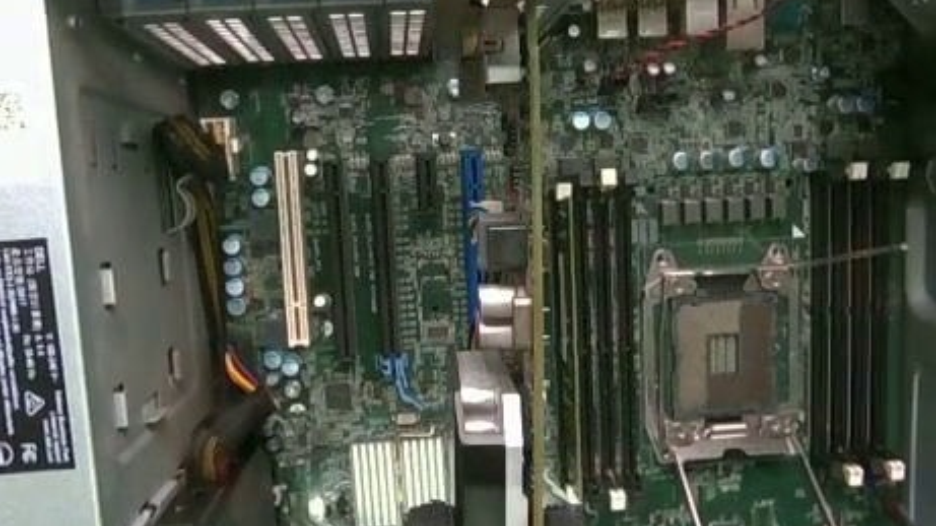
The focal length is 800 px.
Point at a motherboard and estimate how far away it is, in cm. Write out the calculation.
Location: (725, 208)
Endpoints: (230, 333), (897, 299)
Span in the image = sqrt((897 - 230)**2 + (333 - 299)**2) = 668 px
Real span ~ 31.6 cm
Depth = focal length * real span / span in the image = 800 * 31.6 / 668 = 37.8 cm
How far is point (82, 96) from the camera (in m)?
0.230
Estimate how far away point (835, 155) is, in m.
0.370
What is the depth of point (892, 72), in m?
0.373
